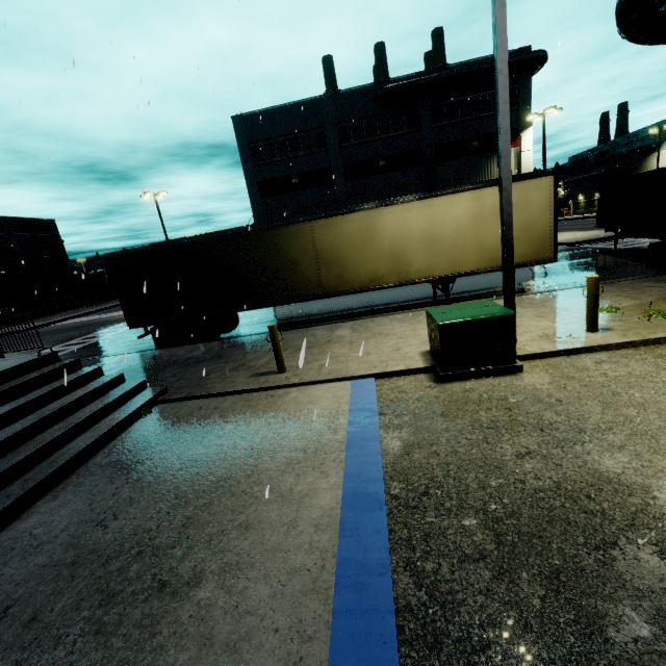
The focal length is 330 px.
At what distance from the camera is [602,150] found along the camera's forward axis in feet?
182

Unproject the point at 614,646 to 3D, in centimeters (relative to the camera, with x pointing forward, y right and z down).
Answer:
(222, 188, 209)

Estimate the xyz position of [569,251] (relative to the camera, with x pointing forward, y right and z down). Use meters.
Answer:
(21.11, 15.01, -5.18)

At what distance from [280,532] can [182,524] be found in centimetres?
125

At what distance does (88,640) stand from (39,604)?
34.9 inches

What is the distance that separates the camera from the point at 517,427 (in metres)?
4.65

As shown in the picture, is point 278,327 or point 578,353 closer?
point 578,353

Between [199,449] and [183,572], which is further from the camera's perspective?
[199,449]

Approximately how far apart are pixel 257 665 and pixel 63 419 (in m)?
6.17

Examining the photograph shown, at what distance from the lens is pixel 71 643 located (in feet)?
9.20

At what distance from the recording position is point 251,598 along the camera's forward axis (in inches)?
114

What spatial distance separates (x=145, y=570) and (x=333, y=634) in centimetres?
209

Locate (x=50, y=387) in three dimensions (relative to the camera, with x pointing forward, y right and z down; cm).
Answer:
(695, -590, 114)

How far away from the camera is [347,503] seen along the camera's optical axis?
3.78m

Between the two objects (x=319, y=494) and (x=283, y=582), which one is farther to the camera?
(x=319, y=494)

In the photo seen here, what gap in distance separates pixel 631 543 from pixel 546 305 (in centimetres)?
807

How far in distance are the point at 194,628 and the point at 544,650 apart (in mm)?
2650

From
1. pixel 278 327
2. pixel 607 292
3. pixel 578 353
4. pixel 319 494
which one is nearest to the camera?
pixel 319 494

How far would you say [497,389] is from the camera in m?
5.74

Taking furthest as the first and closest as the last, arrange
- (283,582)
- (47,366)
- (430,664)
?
1. (47,366)
2. (283,582)
3. (430,664)

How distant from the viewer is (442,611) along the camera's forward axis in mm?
2600

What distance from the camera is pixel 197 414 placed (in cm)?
675

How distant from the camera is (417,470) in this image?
13.6 ft
